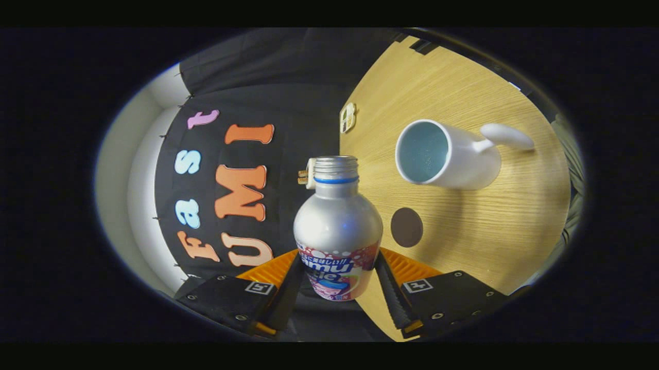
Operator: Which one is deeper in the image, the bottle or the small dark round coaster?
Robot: The more distant is the small dark round coaster.
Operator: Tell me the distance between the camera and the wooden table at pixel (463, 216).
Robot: I'd estimate 13.6 cm.
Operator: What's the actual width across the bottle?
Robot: I'd say 6.0 cm.
